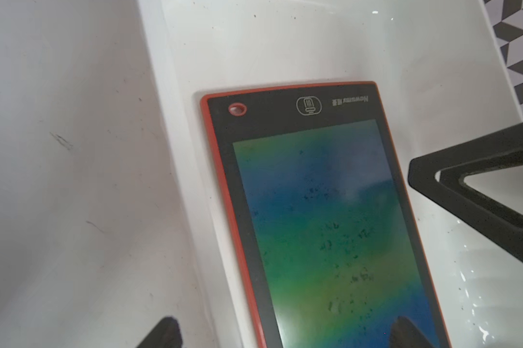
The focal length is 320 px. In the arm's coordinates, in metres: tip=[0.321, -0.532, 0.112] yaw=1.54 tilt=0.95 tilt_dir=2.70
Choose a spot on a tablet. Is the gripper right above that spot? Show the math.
Tablet: pixel (335, 273)
Spot straight below the gripper: (191, 320)
Offset right in the picture ≈ 0.078 m
Offset up in the picture ≈ 0.020 m
Picture right, in the arm's axes = (cos(yaw), sin(yaw)) = (cos(1.54), sin(1.54)) = (0.031, 1.000)
Picture up, in the arm's axes = (-sin(yaw), cos(yaw)) = (-1.000, 0.031)
Move = offset right · picture right + offset up · picture up = 0.078 · (0.031, 1.000) + 0.020 · (-1.000, 0.031) = (-0.018, 0.079) m
Goal = tip + move = (0.321, -0.532) + (-0.018, 0.079) = (0.303, -0.453) m
Length of the move = √((-0.018)² + 0.079²) = 0.081 m
Lined up (within 0.02 m)? 0.081 ≥ 0.02, so no
